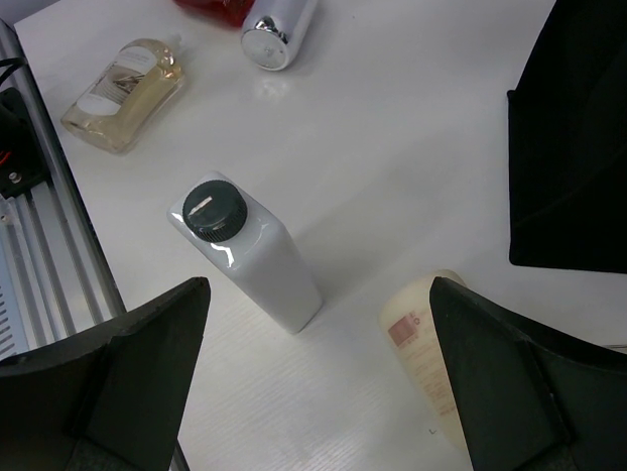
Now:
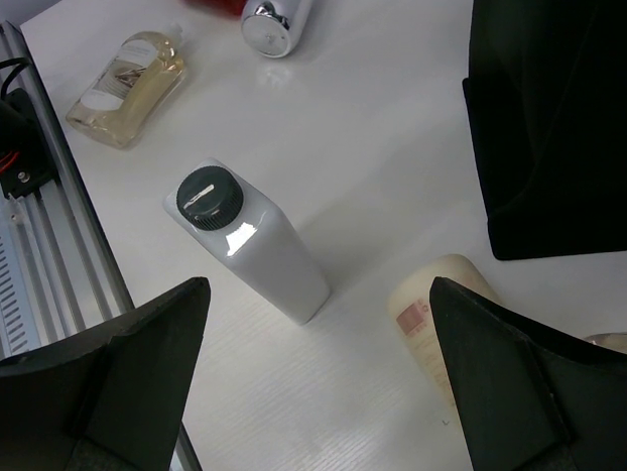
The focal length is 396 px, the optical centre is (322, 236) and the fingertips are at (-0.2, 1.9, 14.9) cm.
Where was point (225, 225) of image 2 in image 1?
[229, 238]
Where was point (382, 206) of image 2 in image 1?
[377, 218]
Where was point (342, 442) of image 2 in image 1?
[332, 449]
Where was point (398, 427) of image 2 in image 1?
[387, 435]
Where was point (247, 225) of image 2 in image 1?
[250, 238]
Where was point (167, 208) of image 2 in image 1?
[171, 218]
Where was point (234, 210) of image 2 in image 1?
[238, 223]
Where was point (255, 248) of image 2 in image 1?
[256, 260]
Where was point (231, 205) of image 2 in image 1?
[236, 219]
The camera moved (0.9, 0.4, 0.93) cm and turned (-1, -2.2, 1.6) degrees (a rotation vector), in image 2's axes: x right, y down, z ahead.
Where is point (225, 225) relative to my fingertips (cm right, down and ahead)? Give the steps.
In image 1: (229, 238)
Lens distortion: small
Corrected for the turn = (229, 238) rotated by (1, 2.2, -1.6) degrees = (245, 233)
Disparity in x = 245 - 225 = 20 px
Pixels from centre = 245 - 322 = -77 px
Depth = (focal length * move right - pixels from centre * move ahead) / disparity = (396 * 0.9 - (-77) * 0.93) / 20 = (356.4 - (-71.61)) / 20 = 428.01 / 20 = 21.4 cm
Right of the camera = (x - centre x) * depth / focal length = (225 - 322) * 21.4 / 396 = -5.2 cm
Down from the camera = (y - centre y) * depth / focal length = (225 - 236) * 21.4 / 396 = -0.6 cm
Offset = (right, down, depth) - fingertips = (-5.2, -0.6, 21.4) - (-0.2, 1.9, 14.9) = (-5.0, -2.5, 6.5) cm
Between the fingers? no
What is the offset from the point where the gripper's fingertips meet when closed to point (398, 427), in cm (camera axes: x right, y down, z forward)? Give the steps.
In image 1: (387, 435)
Lens distortion: small, but the parallax is too slight for a reliable depth
Depth ~ 31.1 cm
Right of the camera = (x - centre x) * depth / focal length = (398 - 322) * 31.1 / 396 = 6.0 cm
Down from the camera = (y - centre y) * depth / focal length = (427 - 236) * 31.1 / 396 = 15.0 cm
Offset = (right, down, depth) - fingertips = (6.0, 15.0, 31.1) - (-0.2, 1.9, 14.9) = (6.2, 13.1, 16.2) cm
Between the fingers? no
